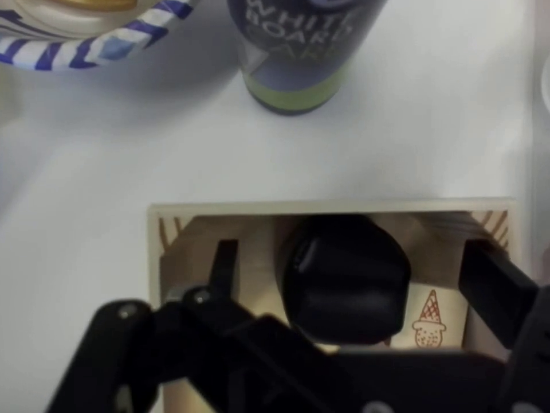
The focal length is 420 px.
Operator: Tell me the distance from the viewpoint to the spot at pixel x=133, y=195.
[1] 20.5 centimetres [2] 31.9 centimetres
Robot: [1] 20.5 centimetres
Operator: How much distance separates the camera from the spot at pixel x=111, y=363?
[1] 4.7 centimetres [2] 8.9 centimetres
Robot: [2] 8.9 centimetres
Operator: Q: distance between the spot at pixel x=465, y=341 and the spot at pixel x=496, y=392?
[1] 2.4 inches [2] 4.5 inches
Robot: [2] 4.5 inches
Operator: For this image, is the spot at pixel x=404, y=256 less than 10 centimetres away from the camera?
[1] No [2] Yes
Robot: [1] No
